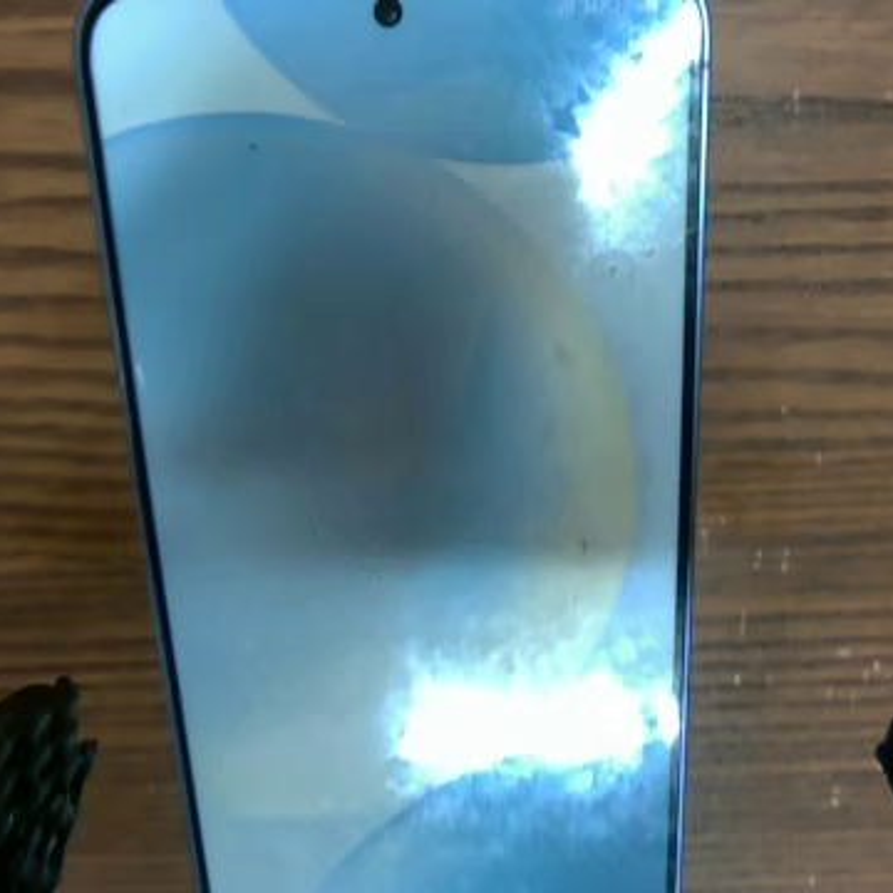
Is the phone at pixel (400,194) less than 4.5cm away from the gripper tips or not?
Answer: No.
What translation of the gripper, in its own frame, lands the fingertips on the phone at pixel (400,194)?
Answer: Left 0.8cm / up 5.5cm / forward 4.0cm.
